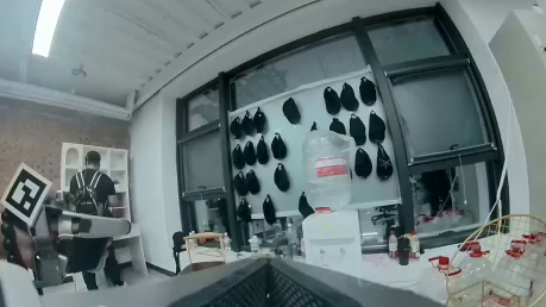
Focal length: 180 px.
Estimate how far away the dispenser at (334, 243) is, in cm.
93.4
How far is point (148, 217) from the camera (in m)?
2.208
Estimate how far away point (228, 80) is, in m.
2.067
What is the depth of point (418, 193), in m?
1.247
